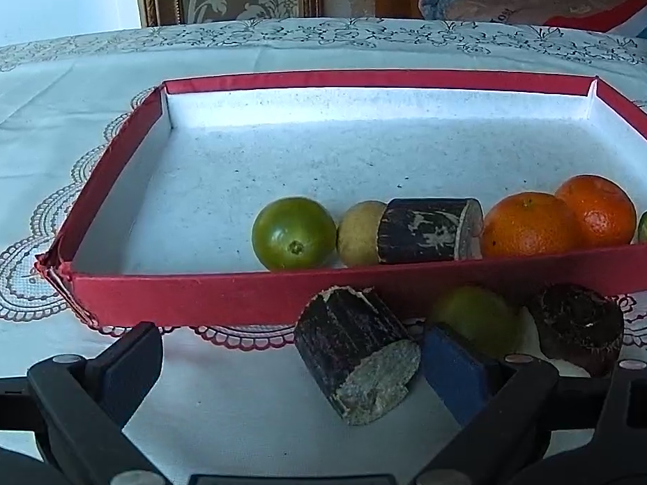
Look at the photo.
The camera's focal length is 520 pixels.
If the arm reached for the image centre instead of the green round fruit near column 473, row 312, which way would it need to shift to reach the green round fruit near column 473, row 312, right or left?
right

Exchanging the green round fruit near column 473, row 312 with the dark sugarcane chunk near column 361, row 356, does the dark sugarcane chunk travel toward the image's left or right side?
right

